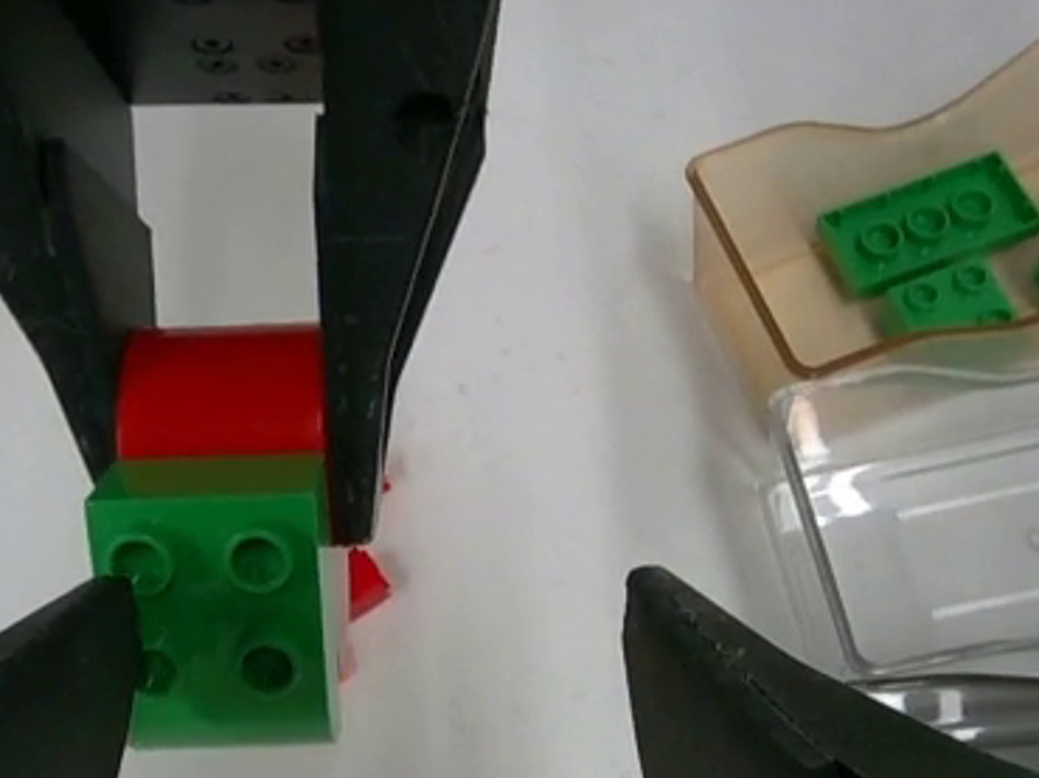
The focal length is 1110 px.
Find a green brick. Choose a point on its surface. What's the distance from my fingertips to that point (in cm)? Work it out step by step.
Where the fingertips would meet: at (379, 601), depth ≈ 14.9 cm
Green brick: at (217, 540), depth ≈ 15.2 cm
Ahead = object depth - fingertip depth = 15.2 - 14.9 = 0.3 cm
Right of the fingertips ≈ -2.2 cm
Down from the fingertips ≈ -0.8 cm
Straight-line distance = √(ahead² + right² + down²) = √(0.3² + (-2.2)² + (-0.8)²) = 2.4 cm
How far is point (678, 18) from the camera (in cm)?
43.3
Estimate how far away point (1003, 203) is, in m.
0.368
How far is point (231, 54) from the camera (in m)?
0.179
